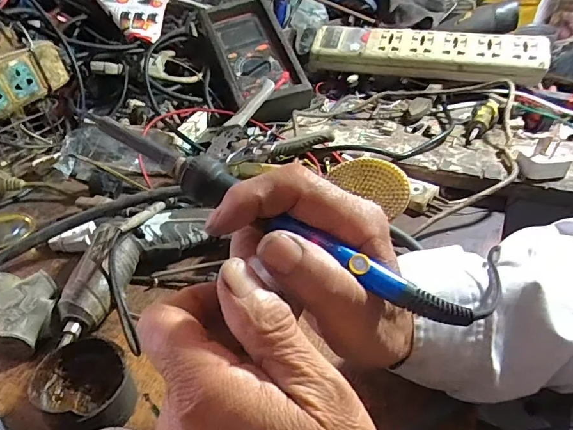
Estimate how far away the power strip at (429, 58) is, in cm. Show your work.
Edges: (311, 47), (551, 62)
True span: about 37.4 cm
Span in the image = sqrt((551 - 311)^2 + (62 - 47)^2) = 240 px
Focal length: about 420 px
Distance = focal length * true span / span in the image = 420 * 37.4 / 240 = 65.5 cm
